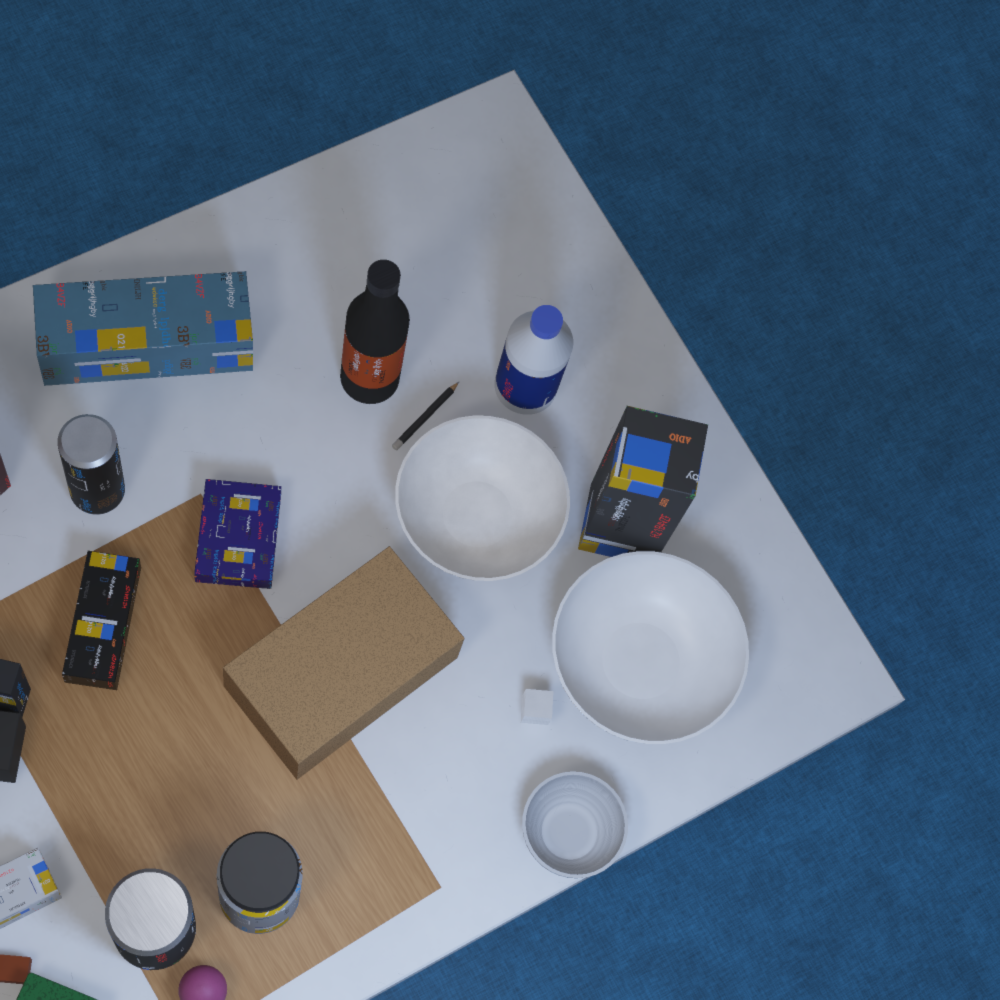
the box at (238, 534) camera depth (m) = 1.89
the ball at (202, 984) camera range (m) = 1.73
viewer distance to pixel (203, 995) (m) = 1.73
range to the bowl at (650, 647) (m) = 1.92
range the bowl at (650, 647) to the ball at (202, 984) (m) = 0.53
